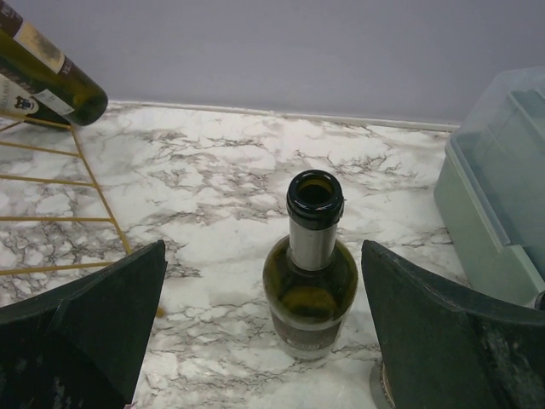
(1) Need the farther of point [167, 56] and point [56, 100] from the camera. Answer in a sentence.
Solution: That's point [167, 56].
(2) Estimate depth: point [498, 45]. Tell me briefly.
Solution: Looks like 47.2 cm.
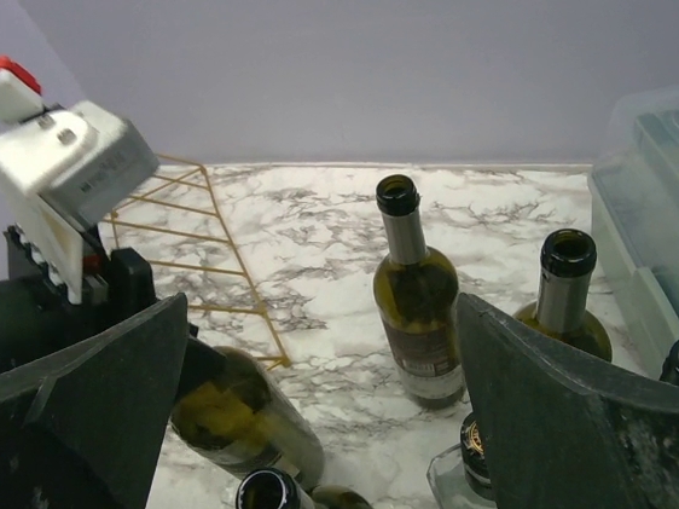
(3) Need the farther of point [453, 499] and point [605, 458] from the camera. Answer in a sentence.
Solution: That's point [453, 499].
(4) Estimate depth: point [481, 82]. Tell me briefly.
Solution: Looks like 67.4 cm.
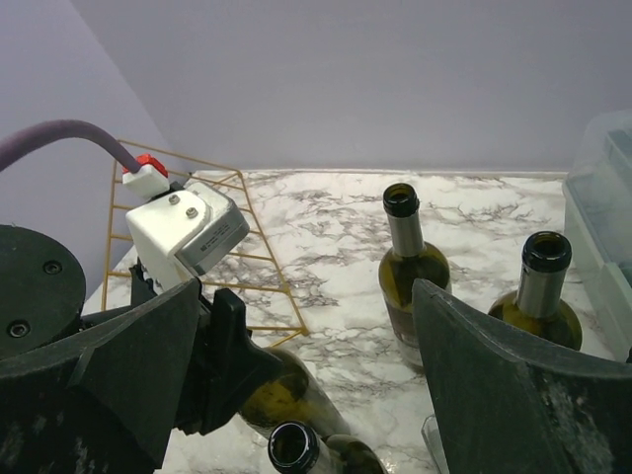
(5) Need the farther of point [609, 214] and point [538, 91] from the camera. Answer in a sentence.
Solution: That's point [538, 91].
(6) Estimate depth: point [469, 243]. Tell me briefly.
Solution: Looks like 63.3 cm.
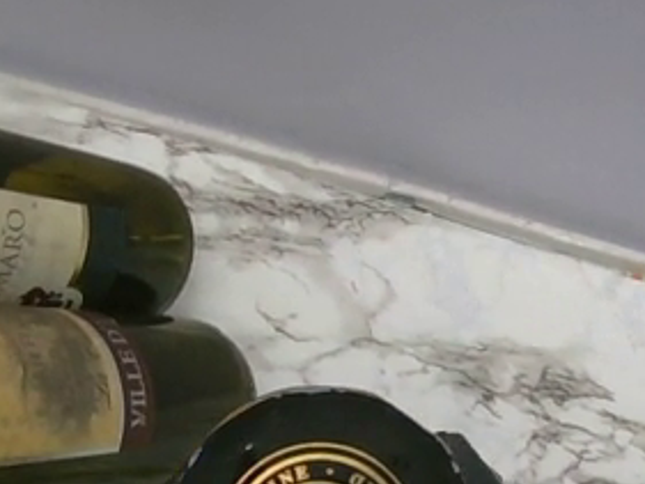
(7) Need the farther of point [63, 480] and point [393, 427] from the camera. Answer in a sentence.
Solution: That's point [63, 480].
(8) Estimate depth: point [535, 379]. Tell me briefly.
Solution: Looks like 44.5 cm.
